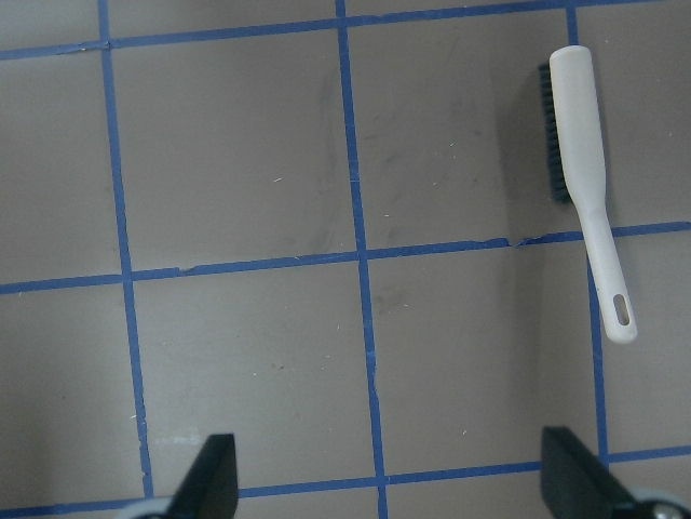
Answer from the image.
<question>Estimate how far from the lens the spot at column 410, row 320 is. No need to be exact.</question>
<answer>The spot at column 410, row 320 sits about 52cm away.</answer>
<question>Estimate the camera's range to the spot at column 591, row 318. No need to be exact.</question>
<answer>I'd say 52cm.</answer>
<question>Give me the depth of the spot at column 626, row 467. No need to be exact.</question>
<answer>Around 53cm.</answer>
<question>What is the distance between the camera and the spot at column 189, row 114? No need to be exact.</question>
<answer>Around 51cm.</answer>
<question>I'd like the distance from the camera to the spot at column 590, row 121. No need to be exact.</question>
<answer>It's 47cm away.</answer>
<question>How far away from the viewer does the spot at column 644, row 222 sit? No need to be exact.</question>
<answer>52cm from the camera.</answer>
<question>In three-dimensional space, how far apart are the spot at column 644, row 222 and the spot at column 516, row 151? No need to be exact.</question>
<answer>15cm</answer>
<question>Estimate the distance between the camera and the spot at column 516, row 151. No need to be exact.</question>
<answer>It's about 51cm away.</answer>
